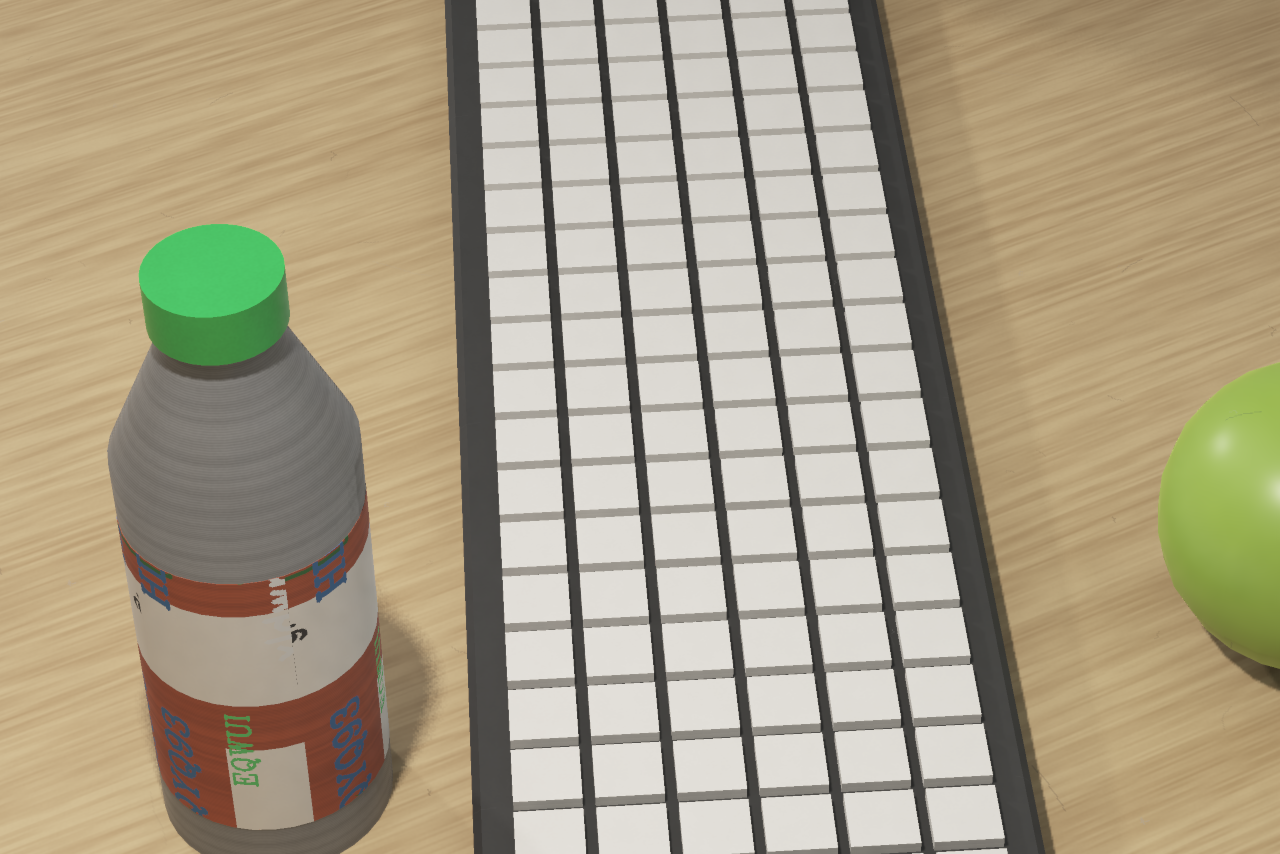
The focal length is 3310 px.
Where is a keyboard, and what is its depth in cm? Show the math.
Position in the image: (712, 446)
Edges: (460, 436), (958, 419)
Apparent size = √((958 − 460)² + (436 − 419)²) = 498 px
Real size ≈ 12.9 cm
Depth = focal length × real size ÷ apparent size = 3310 × 12.9 ÷ 498 = 85.7 cm
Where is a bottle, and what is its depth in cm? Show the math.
Position in the image: (249, 560)
Edges: (123, 554), (369, 529)
Apparent size = √((369 − 123)² + (554 − 529)²) = 247 px
Real size ≈ 5.3 cm
Depth = focal length × real size ÷ apparent size = 3310 × 5.3 ÷ 247 = 71.0 cm
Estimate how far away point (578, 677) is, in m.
0.793
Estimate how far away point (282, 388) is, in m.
0.690
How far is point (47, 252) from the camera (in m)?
0.935
